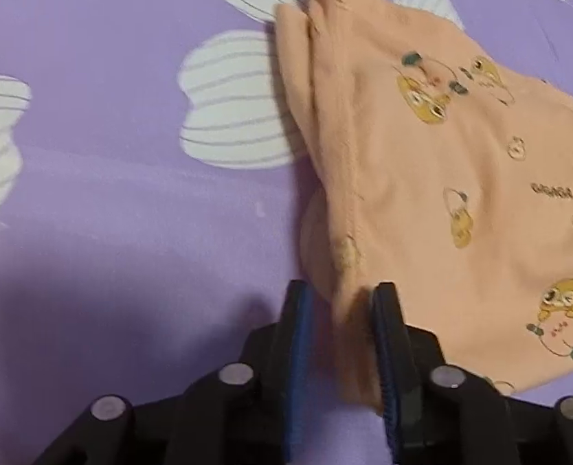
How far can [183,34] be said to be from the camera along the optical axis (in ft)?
0.602

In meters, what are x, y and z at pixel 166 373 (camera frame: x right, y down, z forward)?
(-0.042, 0.048, 0.135)

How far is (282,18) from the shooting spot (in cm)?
19.3

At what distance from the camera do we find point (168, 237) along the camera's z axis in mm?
151

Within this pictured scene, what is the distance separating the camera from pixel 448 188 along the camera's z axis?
0.175 m

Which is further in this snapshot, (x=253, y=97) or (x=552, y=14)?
(x=552, y=14)

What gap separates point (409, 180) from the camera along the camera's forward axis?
16.7 cm

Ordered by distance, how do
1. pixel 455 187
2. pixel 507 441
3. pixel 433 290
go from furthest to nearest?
pixel 455 187 → pixel 433 290 → pixel 507 441

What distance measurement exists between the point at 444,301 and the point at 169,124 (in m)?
0.132

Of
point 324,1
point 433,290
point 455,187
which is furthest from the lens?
point 324,1

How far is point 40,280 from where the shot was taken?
5.07 inches

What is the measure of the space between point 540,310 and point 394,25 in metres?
0.174

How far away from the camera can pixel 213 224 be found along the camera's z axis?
0.522 feet

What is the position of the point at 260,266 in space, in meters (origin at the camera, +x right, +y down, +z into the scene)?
(-0.010, 0.013, 0.160)

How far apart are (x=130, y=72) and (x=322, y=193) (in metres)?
0.100

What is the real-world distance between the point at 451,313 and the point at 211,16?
18.0cm

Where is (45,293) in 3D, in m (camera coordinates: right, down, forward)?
(-0.084, 0.023, 0.129)

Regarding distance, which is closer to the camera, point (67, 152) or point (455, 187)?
point (67, 152)

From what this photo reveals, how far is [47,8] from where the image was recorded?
0.528 ft

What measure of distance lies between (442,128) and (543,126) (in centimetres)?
8.2

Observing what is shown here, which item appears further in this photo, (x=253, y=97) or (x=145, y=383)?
(x=253, y=97)

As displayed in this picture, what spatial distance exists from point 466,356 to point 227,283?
9.9 centimetres

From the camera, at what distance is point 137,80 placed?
6.58 inches
